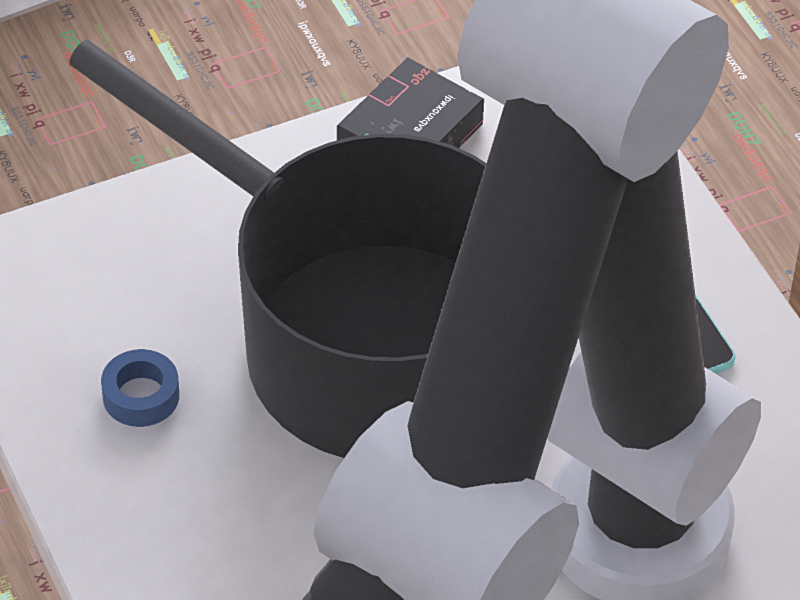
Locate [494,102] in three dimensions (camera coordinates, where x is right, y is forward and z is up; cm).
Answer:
(7.1, 218.0, 14.8)

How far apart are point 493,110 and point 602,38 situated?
2.518 ft

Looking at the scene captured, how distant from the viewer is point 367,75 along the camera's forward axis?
124.95 inches

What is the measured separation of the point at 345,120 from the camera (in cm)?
212.5

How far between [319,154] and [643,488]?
1.169 ft

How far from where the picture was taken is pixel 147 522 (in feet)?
6.330

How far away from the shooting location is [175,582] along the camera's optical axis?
1.899 m

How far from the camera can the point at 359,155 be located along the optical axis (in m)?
2.009

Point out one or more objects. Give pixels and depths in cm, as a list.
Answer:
- pot (329,260): 207.2 cm

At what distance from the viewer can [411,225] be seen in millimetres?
2063

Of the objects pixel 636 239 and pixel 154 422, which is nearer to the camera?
pixel 636 239

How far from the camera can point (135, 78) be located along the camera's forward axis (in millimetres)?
2000

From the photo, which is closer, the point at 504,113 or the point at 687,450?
the point at 504,113

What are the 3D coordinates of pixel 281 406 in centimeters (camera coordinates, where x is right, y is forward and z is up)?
(-8.0, 196.3, -7.2)

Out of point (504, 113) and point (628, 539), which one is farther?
point (628, 539)

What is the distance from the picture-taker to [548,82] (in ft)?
4.666

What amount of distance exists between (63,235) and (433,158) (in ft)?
0.926

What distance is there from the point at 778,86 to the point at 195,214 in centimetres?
122.0
